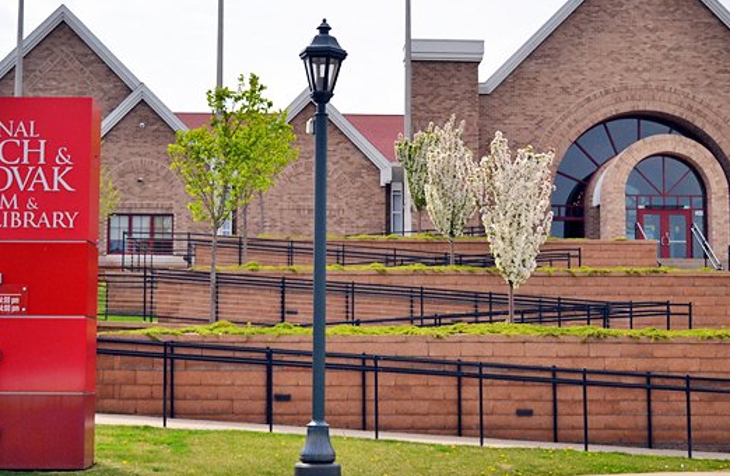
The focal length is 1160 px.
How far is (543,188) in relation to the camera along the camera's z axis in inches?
959

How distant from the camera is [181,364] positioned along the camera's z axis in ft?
56.6

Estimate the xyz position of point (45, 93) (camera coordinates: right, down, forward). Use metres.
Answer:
(-12.30, -5.57, 44.43)

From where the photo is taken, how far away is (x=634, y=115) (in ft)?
135

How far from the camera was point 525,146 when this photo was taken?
3918 centimetres

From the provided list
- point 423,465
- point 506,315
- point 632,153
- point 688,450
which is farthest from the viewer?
point 632,153

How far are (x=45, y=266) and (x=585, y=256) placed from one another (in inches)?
828

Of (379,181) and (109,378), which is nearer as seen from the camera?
(109,378)

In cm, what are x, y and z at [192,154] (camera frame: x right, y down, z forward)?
(-394, -190, 2635)

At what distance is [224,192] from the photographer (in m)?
26.6

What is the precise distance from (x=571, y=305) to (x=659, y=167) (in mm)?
16536

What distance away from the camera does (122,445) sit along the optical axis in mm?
13318

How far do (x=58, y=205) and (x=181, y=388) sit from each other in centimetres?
573

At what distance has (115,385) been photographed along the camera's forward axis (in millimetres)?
17110

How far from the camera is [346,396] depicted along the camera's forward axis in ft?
57.3

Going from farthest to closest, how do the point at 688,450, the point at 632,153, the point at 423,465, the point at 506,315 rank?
the point at 632,153
the point at 506,315
the point at 688,450
the point at 423,465

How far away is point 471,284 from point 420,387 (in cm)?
903

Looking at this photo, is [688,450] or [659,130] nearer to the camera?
[688,450]

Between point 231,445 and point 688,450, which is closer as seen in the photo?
point 231,445

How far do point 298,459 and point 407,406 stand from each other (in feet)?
15.2

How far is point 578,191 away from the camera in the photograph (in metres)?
41.1

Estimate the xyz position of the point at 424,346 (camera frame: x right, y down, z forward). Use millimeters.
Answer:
(926, 1690, 18038)

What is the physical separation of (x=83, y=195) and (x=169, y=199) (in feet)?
96.1
